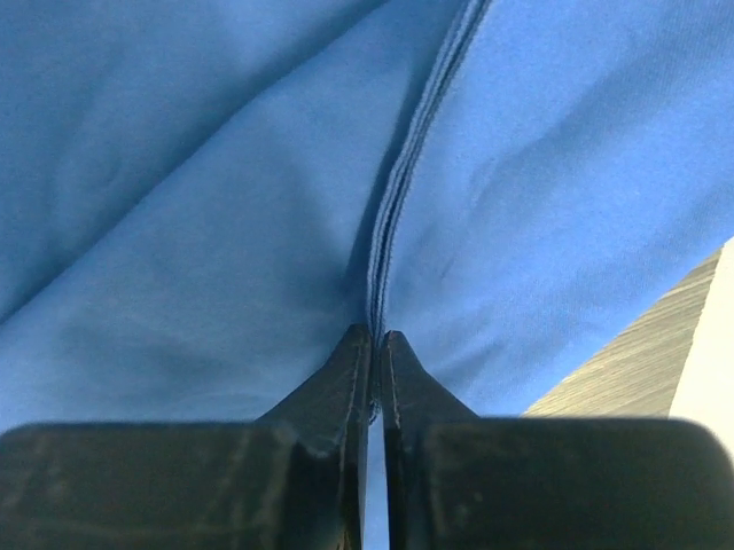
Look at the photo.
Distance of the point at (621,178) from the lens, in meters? It's 0.149 m away.
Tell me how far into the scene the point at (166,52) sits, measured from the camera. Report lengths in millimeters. Roughly 105 mm.
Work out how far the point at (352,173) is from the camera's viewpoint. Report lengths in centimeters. About 12.1 cm from the camera.
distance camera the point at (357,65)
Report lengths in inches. It's about 4.4 in away.
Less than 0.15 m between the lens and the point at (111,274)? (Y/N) Y
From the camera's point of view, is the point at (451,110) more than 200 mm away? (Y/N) N
